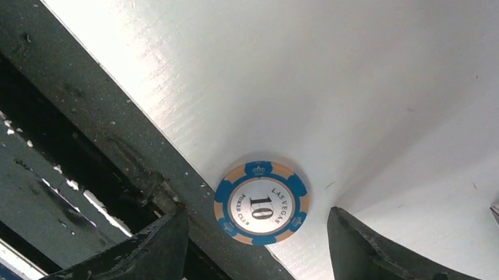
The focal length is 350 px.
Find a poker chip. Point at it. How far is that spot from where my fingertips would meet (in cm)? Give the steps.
Where the fingertips would meet: at (257, 213), depth ≈ 14.9 cm
Poker chip: at (262, 193), depth ≈ 14.5 cm
Ahead = object depth - fingertip depth = 14.5 - 14.9 = -0.4 cm
Right of the fingertips ≈ 0.2 cm
Down from the fingertips ≈ -0.9 cm
Total distance = √(ahead² + right² + down²) = √((-0.4)² + 0.2² + (-0.9)²) = 1.0 cm
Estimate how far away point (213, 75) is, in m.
0.12
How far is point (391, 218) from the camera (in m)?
0.15
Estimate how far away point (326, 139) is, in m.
0.14
